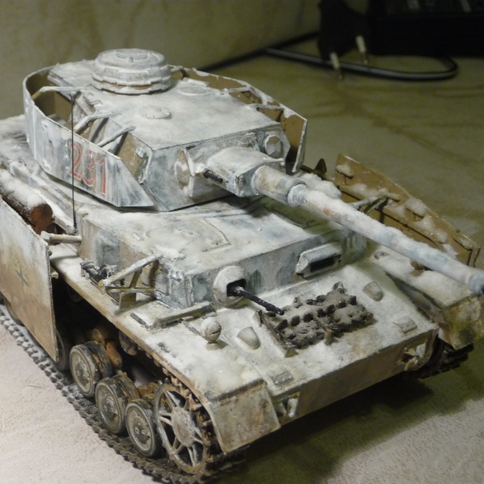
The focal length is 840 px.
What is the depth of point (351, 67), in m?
0.513
